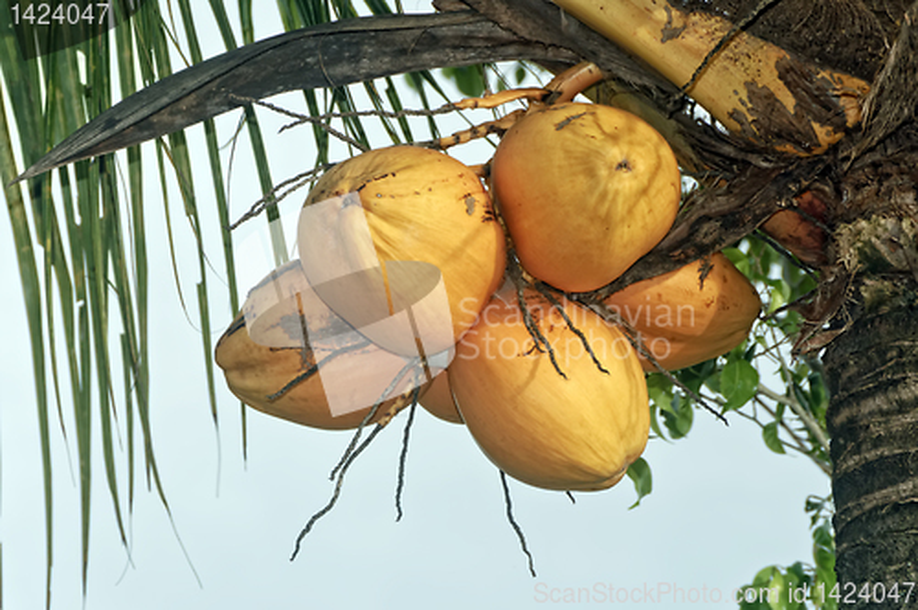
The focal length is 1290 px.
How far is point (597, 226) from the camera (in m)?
1.258
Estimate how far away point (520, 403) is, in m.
1.302
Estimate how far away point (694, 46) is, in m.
1.357
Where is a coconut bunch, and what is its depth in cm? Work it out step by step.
Location: (489, 320)
Endpoints: (224, 335), (735, 269)
Apparent size = √((735 - 224)² + (335 - 269)²) = 515 px
Real size ≈ 52.0 cm
Distance from the camera = focal length × real size / apparent size = 1290 × 52.0 / 515 = 130.3 cm
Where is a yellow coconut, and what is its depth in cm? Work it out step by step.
Location: (549, 401)
Endpoints: (470, 331), (634, 460)
Apparent size = √((634 - 470)² + (460 - 331)²) = 209 px
Real size ≈ 21.2 cm
Distance from the camera = focal length × real size / apparent size = 1290 × 21.2 / 209 = 130.9 cm
